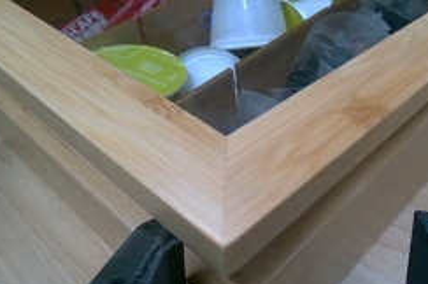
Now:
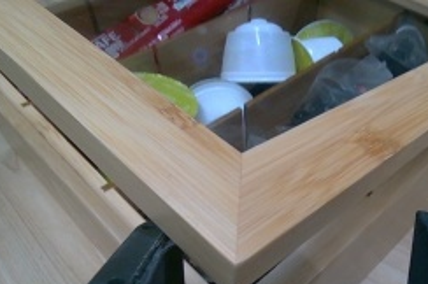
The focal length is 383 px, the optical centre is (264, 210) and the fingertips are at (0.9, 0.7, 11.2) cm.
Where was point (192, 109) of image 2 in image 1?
[180, 77]
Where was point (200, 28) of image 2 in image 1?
out of view
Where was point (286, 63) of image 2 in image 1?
[276, 25]
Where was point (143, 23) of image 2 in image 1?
out of view
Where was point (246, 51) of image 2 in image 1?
[234, 17]
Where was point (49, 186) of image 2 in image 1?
[43, 174]
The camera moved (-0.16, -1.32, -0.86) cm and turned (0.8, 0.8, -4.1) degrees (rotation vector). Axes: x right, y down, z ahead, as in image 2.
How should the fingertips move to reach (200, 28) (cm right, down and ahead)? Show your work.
Match in image 1: out of view, so can't triangulate
Estimated depth ≈ 21.7 cm
Right of the camera = (x - centre x) · depth / focal length = (200 - 264) · 21.7 / 383 = -3.6 cm
Down from the camera = (y - centre y) · depth / focal length = (28 - 210) · 21.7 / 383 = -10.3 cm
From the fingertips = (right, down, depth) - fingertips = (-3.6, -10.3, 21.7) - (0.9, 0.7, 11.2) = (-4.5, -11.0, 10.5) cm
Is that point where the fingertips would close? no
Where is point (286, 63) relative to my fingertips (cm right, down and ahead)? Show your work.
Match in image 1: (276, 25)
Lens distortion: small
With the camera's turn undone = (276, 25) rotated by (-0.8, -0.8, 4.1) degrees = (284, 33)
Parallax in y = 33 - 63 = -30 px
Pixels from centre = 33 - 210 = -177 px
Depth = (focal length · move down - pixels from centre · move ahead) / parallax = (383 · (-1.32) - (-177) · (-0.86)) / (-30) = (-505.56 - 152.22) / (-30) = -657.78 / (-30) = 21.9 cm
Right of the camera = (x - centre x) · depth / focal length = (286 - 264) · 21.9 / 383 = 1.3 cm
Down from the camera = (y - centre y) · depth / focal length = (63 - 210) · 21.9 / 383 = -8.4 cm
From the fingertips = (right, down, depth) - fingertips = (1.3, -8.4, 21.9) - (0.9, 0.7, 11.2) = (0.4, -9.1, 10.7) cm
Is that point where the fingertips would close? no
